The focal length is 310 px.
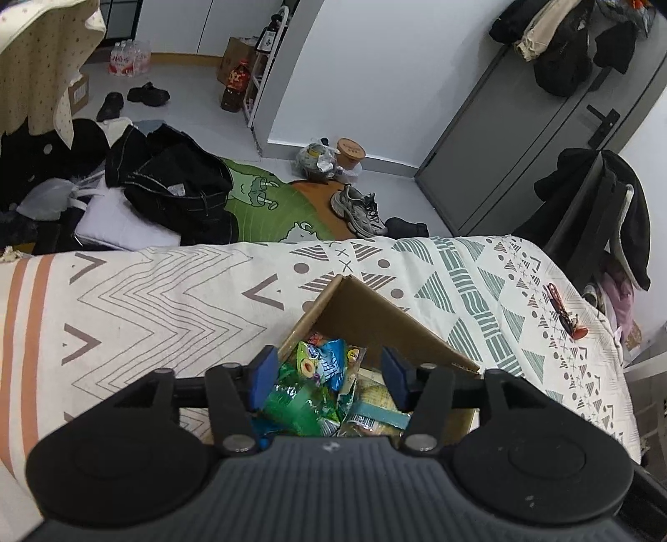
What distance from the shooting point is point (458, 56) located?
1.09 metres

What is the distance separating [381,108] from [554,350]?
4.043ft

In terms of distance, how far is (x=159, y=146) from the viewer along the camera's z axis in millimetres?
730

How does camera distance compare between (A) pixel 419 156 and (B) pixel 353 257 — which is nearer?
(B) pixel 353 257

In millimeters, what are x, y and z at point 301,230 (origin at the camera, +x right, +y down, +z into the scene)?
(-100, -160, 1058)

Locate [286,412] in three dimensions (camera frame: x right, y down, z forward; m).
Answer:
(-0.030, 0.092, 0.196)

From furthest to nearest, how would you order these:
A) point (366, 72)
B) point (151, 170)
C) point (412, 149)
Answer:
1. point (412, 149)
2. point (366, 72)
3. point (151, 170)

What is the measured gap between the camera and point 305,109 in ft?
3.83

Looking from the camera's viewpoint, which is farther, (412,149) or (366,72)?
(412,149)

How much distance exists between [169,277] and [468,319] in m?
0.40

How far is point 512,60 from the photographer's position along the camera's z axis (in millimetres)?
1044

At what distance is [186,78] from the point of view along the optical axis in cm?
150.2

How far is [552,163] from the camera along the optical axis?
1.02 meters

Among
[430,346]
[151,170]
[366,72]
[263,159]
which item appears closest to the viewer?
[430,346]

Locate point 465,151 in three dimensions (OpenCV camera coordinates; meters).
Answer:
(0.710, -0.660, 1.419)

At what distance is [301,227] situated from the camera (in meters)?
1.07

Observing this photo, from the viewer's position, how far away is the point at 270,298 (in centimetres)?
31.9

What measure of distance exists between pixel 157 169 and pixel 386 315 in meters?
0.73

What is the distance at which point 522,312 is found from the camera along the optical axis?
499 millimetres

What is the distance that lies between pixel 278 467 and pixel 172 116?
161.8 cm

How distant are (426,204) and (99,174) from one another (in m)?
1.53

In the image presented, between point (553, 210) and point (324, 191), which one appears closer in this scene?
point (553, 210)

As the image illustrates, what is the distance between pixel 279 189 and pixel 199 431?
1065mm
